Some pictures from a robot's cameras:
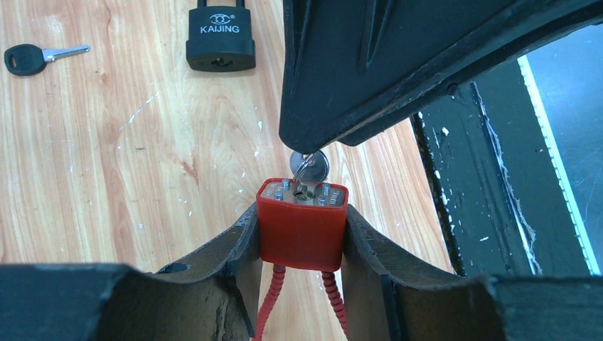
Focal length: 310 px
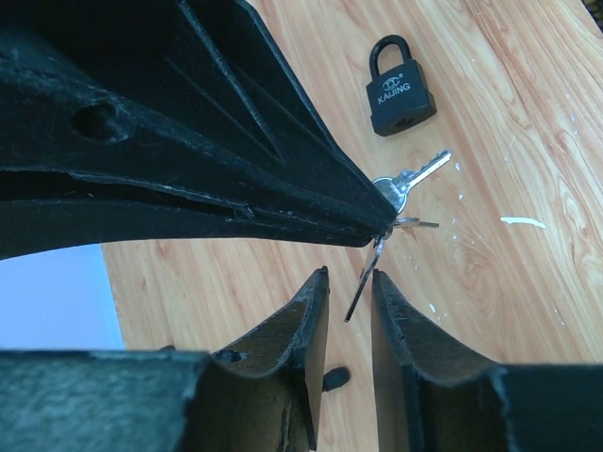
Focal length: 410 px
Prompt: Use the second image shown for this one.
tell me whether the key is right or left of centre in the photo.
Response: right

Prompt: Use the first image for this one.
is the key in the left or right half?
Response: left

